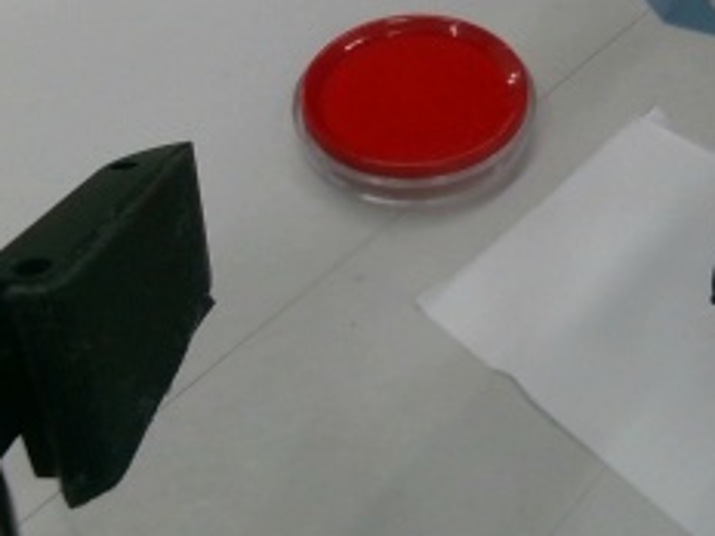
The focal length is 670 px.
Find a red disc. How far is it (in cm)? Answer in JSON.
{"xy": [417, 84], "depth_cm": 22.6}
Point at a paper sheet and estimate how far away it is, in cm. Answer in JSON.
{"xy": [580, 309], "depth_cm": 18.8}
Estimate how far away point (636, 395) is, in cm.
17.2
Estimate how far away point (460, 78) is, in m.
0.23
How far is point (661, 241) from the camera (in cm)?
20.1
